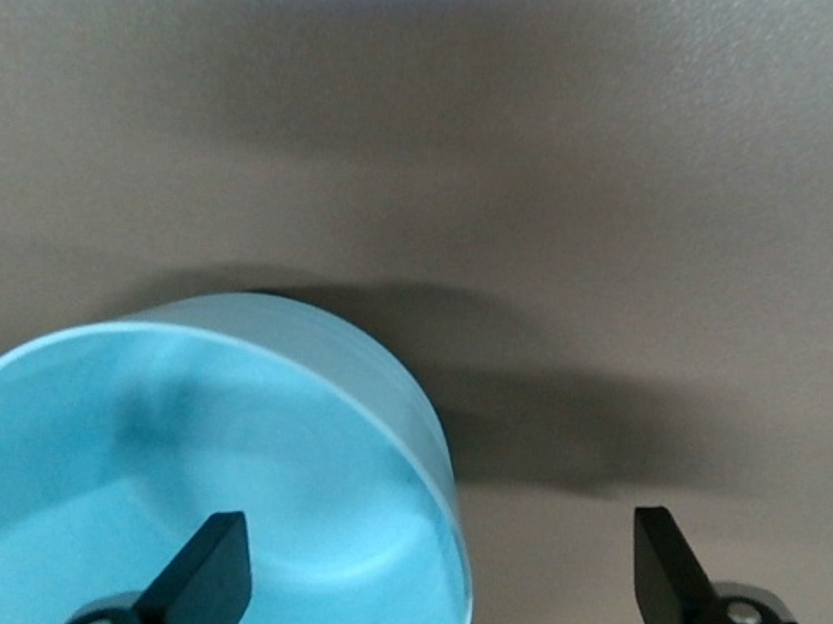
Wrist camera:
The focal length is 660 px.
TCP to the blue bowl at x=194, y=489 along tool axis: 1 in
